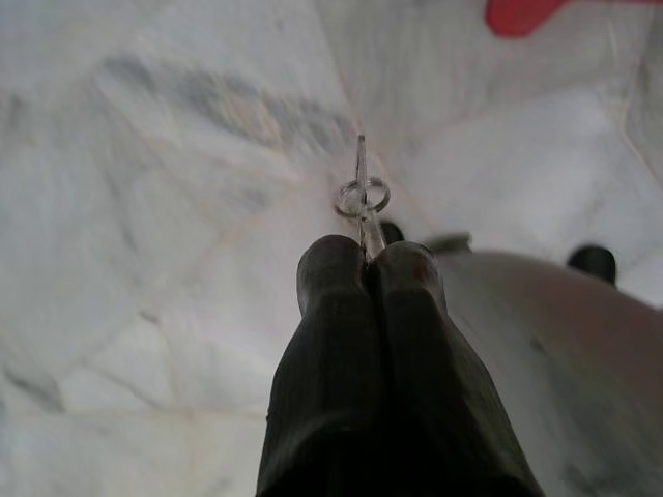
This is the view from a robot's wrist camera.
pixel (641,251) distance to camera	589 mm
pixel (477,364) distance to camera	64 mm
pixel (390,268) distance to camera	83 mm
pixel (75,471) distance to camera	753 mm
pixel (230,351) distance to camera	655 mm
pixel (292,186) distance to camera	610 mm
